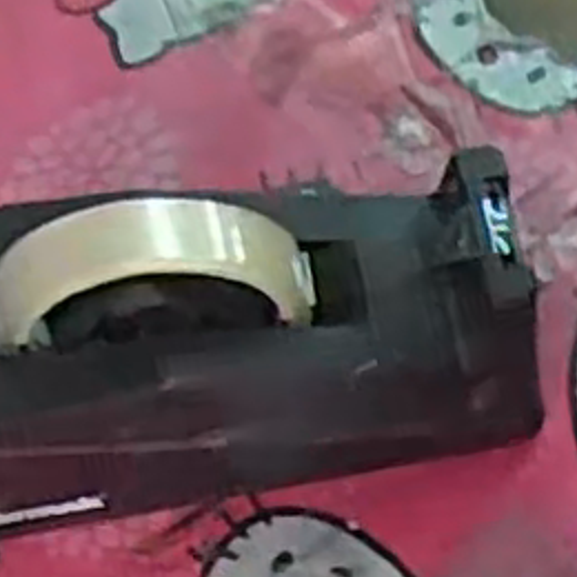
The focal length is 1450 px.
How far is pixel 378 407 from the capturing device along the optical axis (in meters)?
0.45

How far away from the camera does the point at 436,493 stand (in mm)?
484

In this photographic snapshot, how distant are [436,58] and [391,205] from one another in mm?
118

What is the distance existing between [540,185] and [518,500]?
121mm

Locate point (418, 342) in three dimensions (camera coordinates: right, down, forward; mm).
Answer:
(39, 16, 436)

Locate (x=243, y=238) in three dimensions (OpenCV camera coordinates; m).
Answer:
(-0.013, -0.014, 0.407)

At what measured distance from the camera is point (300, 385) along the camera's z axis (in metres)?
0.43

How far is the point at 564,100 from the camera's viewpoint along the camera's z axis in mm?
550

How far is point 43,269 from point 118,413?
52 millimetres

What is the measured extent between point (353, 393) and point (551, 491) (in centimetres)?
8.8

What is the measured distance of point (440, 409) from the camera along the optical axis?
0.46 meters

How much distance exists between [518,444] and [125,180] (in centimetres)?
17.9

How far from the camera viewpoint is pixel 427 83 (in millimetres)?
560

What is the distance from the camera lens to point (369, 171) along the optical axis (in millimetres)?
543

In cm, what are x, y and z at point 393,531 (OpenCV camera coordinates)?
(3.5, 8.1, 48.0)

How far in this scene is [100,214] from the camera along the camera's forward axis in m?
0.40

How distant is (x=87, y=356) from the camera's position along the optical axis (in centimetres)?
42.2
